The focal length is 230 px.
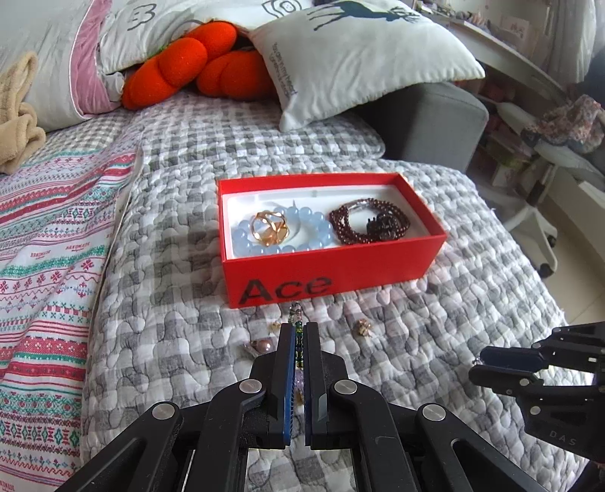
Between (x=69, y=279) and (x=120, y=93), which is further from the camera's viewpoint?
(x=120, y=93)

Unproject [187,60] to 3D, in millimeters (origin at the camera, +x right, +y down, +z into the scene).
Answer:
(-274, -457, 499)

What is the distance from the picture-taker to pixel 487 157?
3.988 ft

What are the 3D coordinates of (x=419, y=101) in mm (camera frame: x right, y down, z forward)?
(195, -259, 390)

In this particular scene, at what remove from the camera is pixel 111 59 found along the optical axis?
510 millimetres

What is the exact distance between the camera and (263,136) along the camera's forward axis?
1.455ft

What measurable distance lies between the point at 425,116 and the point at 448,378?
1.356ft

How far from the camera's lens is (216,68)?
21.51 inches

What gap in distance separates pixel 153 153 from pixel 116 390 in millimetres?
374

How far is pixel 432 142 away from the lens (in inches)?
17.55

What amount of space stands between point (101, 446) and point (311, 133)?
523 millimetres

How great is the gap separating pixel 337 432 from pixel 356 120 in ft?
1.97

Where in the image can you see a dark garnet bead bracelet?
[368,223]

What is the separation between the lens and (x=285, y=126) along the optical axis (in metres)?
0.46

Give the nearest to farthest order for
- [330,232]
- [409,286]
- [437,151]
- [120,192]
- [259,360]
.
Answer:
[259,360]
[330,232]
[409,286]
[120,192]
[437,151]

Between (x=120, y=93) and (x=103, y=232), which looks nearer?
(x=103, y=232)

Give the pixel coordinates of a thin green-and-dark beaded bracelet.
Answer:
[298, 341]

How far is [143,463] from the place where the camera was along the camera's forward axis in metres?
0.04

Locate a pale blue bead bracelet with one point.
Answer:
(288, 249)

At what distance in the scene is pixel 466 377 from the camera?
0.19 meters
